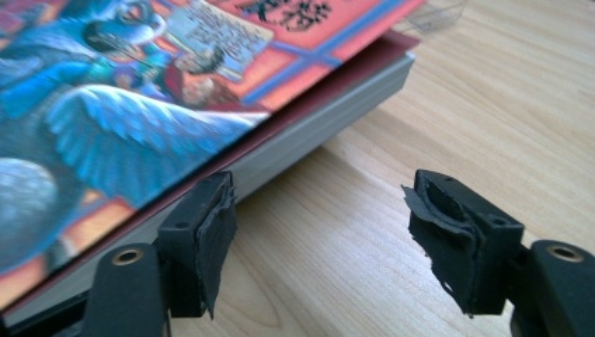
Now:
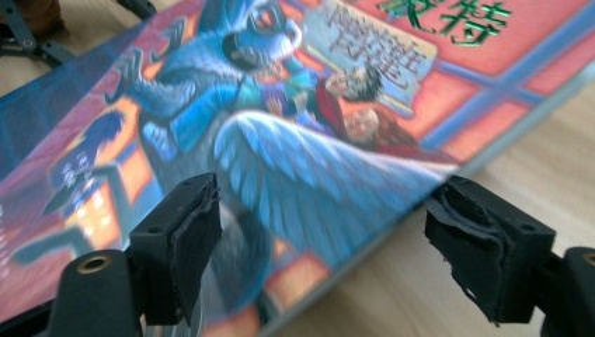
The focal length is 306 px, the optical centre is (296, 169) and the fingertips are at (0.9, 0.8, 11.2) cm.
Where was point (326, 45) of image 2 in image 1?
[184, 34]
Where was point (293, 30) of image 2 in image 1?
[158, 22]
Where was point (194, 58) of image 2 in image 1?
[47, 38]
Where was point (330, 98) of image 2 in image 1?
[177, 73]
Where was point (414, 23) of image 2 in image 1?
[261, 17]
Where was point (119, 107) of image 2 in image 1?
out of view
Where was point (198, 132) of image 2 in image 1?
[32, 101]
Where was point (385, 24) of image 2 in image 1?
[238, 18]
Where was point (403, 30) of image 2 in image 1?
[251, 22]
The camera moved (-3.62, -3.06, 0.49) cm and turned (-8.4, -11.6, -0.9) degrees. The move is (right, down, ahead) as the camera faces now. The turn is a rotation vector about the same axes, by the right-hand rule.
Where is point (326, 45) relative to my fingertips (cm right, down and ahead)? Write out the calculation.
Match in image 1: (184, 34)
Lens distortion: small
Corrected for the turn = (184, 34) rotated by (8.4, 11.6, 0.9) degrees = (247, -16)
Disparity in x = 247 − 326 = -79 px
Pixels from centre = 247 − 296 = -49 px
Depth = (focal length × move right − pixels from centre × move ahead) / disparity = (306 × (-3.62) − (-49) × 0.49) / (-79) = (-1107.72 − (-24.01)) / (-79) = -1083.71 / (-79) = 13.7 cm
Right of the camera = (x − centre x) × depth / focal length = (326 − 296) × 13.7 / 306 = 1.3 cm
Down from the camera = (y − centre y) × depth / focal length = (45 − 169) × 13.7 / 306 = -5.6 cm
Offset = (right, down, depth) − fingertips = (1.3, -5.6, 13.7) − (0.9, 0.8, 11.2) = (0.4, -6.4, 2.5) cm
Would closing now pinch that exact spot? no
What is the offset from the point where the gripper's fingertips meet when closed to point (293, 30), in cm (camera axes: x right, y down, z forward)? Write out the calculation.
Match in image 1: (158, 22)
Lens distortion: small
Corrected for the turn = (158, 22) rotated by (8.4, 11.6, 0.9) degrees = (222, -27)
Disparity in x = 222 − 293 = -71 px
Pixels from centre = 222 − 296 = -74 px
Depth = (focal length × move right − pixels from centre × move ahead) / disparity = (306 × (-3.62) − (-74) × 0.49) / (-71) = (-1107.72 − (-36.26)) / (-71) = -1071.46 / (-71) = 15.1 cm
Right of the camera = (x − centre x) × depth / focal length = (293 − 296) × 15.1 / 306 = -0.1 cm
Down from the camera = (y − centre y) × depth / focal length = (30 − 169) × 15.1 / 306 = -6.9 cm
Offset = (right, down, depth) − fingertips = (-0.1, -6.9, 15.1) − (0.9, 0.8, 11.2) = (-1.0, -7.7, 3.9) cm
Would closing now pinch that exact spot? no
